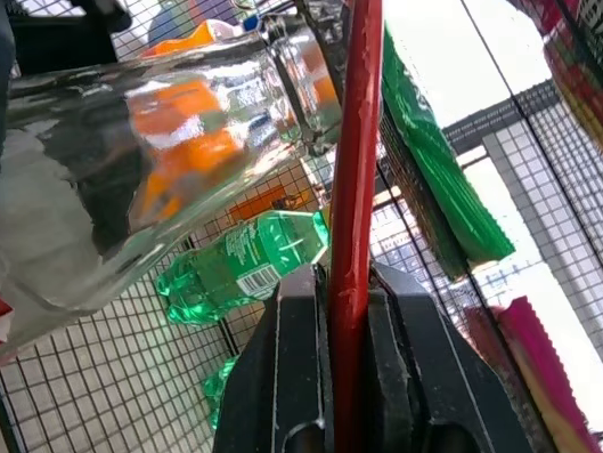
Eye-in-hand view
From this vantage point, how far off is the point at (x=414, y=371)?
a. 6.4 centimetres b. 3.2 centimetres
a. 6.4 centimetres
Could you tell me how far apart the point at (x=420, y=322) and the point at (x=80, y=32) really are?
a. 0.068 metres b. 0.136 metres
b. 0.136 metres
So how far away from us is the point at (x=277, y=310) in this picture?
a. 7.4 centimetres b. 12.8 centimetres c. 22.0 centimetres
a. 7.4 centimetres
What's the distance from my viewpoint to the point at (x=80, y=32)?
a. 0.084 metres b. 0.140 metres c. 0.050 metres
b. 0.140 metres
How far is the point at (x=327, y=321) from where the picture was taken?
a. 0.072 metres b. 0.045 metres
a. 0.072 metres
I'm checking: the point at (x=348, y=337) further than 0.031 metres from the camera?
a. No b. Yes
b. Yes
